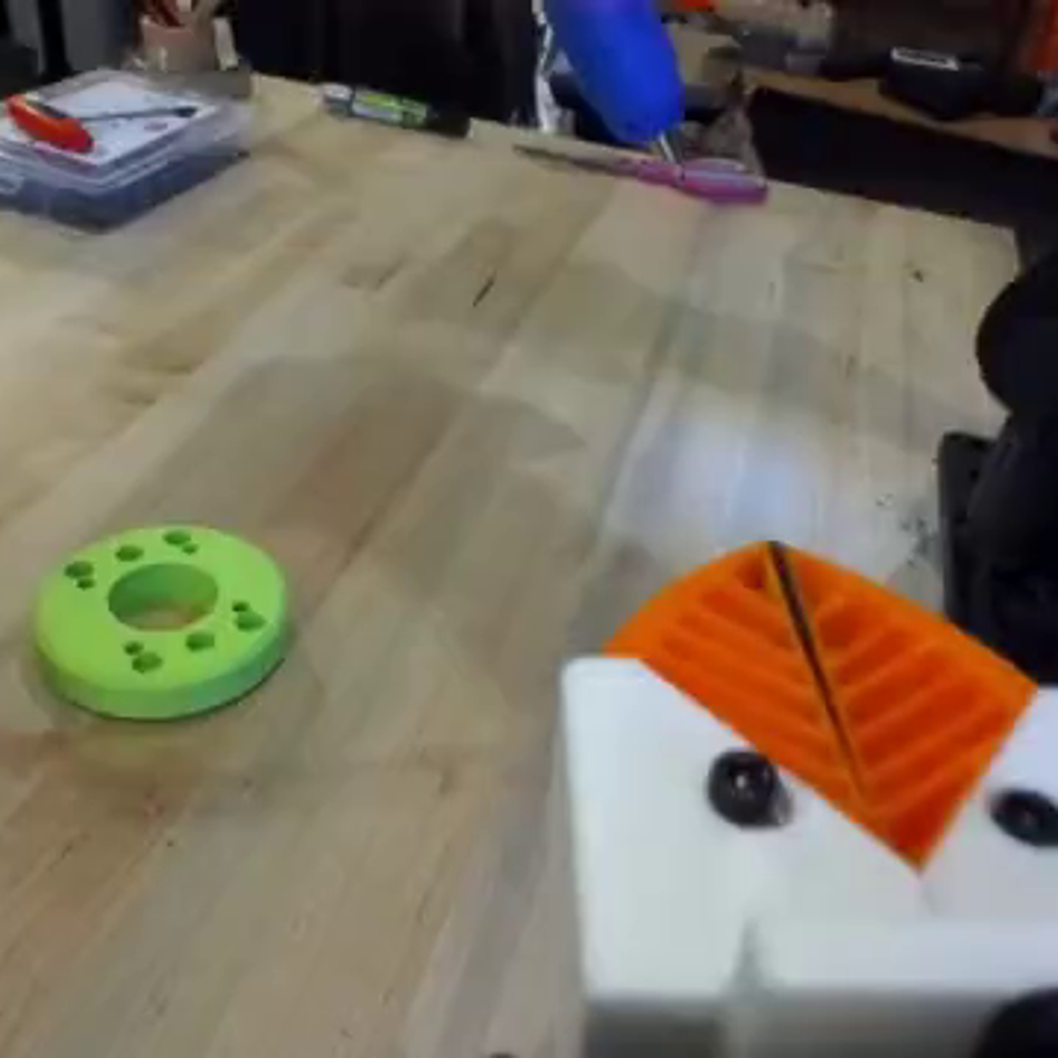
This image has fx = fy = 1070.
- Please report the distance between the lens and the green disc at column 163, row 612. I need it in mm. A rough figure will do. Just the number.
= 401
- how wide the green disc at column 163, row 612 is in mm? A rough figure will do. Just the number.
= 84
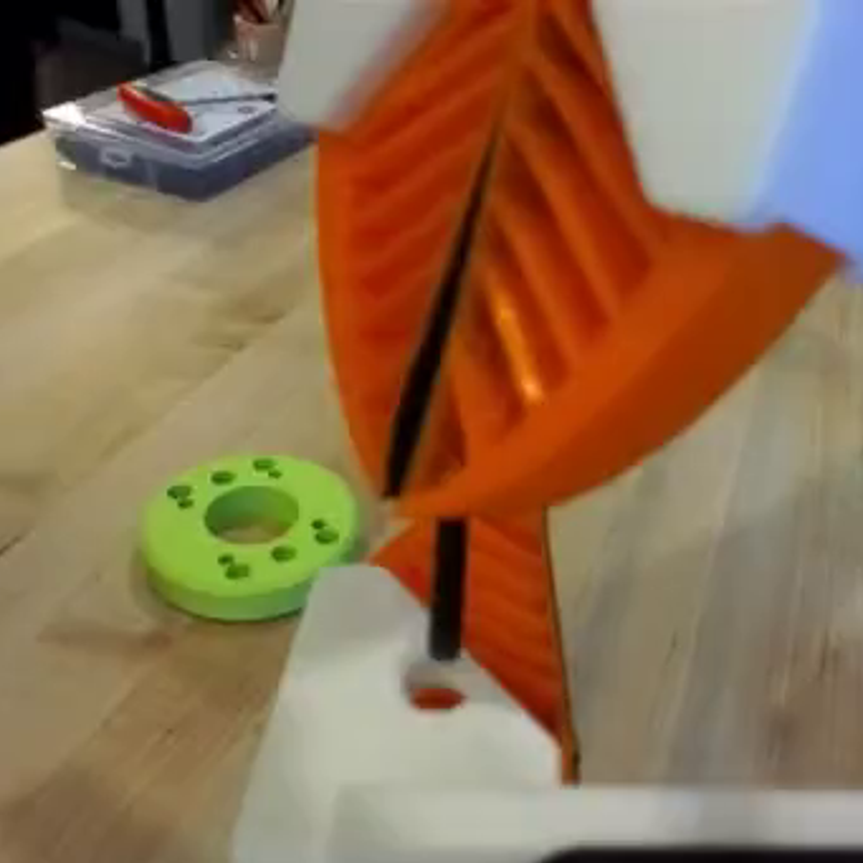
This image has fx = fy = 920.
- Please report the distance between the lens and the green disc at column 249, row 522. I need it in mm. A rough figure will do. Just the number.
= 404
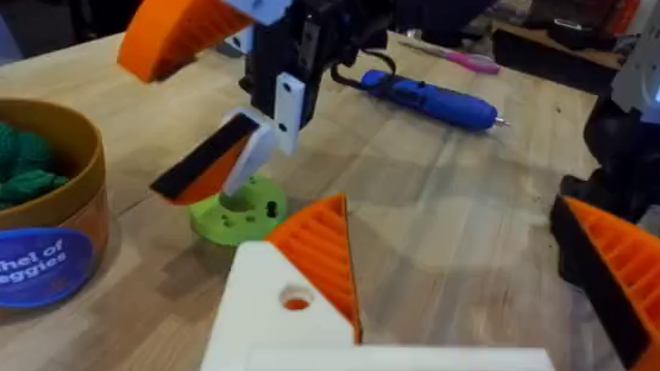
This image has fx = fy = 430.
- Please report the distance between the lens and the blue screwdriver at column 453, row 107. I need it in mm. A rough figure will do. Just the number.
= 612
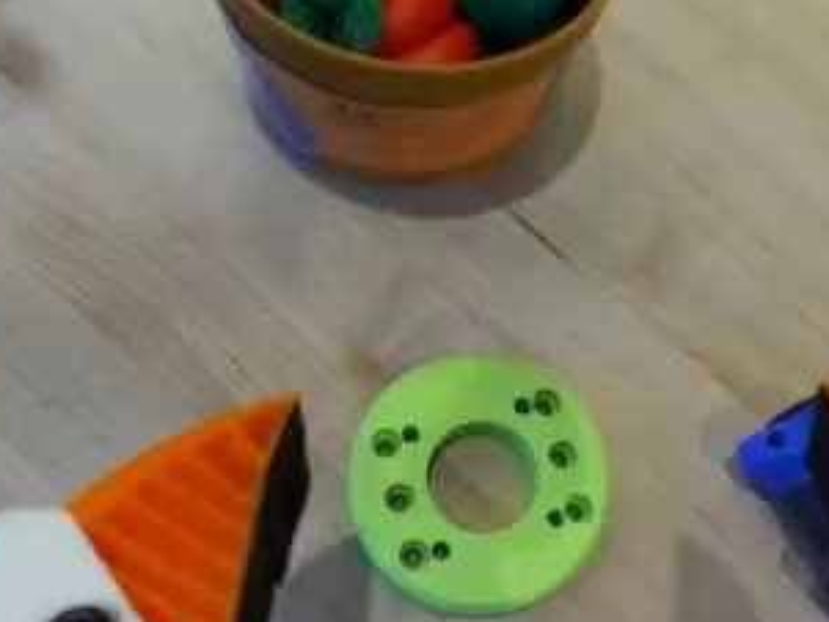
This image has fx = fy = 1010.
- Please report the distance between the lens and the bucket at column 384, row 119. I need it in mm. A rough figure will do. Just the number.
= 320
